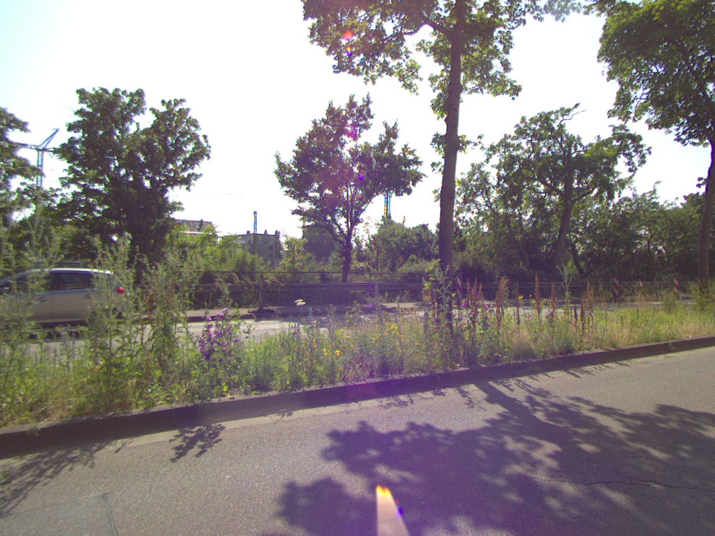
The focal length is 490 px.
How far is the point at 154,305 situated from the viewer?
5385 mm

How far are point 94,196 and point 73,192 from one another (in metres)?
1.24

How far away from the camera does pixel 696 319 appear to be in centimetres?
1021

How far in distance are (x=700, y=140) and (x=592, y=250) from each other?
2580 centimetres

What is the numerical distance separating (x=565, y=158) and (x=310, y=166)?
597 inches

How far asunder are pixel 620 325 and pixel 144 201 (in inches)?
636

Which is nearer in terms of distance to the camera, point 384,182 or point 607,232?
point 384,182

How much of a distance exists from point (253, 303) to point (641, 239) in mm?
35777

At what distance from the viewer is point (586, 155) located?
25154 mm

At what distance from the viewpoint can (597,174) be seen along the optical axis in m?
27.3

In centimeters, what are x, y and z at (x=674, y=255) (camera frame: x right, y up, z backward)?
(2430, 89, -3728)

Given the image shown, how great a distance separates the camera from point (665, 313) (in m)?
10.3

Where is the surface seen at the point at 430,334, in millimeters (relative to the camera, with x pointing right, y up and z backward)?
(1044, -924, -7073)

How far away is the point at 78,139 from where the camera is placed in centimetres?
1752

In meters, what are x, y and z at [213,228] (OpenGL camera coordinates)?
(-7.97, 2.14, -27.56)

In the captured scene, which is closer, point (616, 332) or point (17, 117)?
point (616, 332)

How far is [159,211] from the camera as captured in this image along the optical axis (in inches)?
788

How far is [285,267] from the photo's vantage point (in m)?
19.6

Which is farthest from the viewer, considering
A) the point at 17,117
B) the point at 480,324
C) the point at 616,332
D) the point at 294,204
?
the point at 294,204

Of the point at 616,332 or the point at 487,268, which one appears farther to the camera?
the point at 487,268

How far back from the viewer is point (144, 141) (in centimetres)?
1795

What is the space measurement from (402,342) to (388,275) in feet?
52.4

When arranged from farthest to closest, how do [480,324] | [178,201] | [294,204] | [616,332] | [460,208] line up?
1. [460,208]
2. [178,201]
3. [294,204]
4. [616,332]
5. [480,324]
